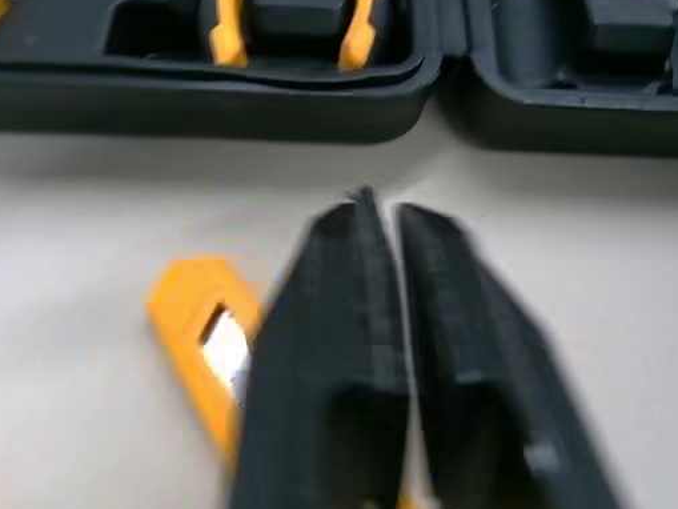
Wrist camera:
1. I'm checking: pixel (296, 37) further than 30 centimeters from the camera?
No
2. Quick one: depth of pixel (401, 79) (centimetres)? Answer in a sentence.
From the lens, pixel (401, 79) is about 13.7 centimeters away.
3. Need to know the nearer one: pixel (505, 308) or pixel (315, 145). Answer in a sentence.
In this photo, of pixel (505, 308) and pixel (315, 145), the one closer to the camera is pixel (505, 308).
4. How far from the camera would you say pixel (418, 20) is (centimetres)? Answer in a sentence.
From where the picture was taken, pixel (418, 20) is about 14.5 centimeters away.
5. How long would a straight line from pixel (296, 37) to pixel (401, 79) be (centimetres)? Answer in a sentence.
Measured in 3D, the distance from pixel (296, 37) to pixel (401, 79) is 3.8 centimeters.
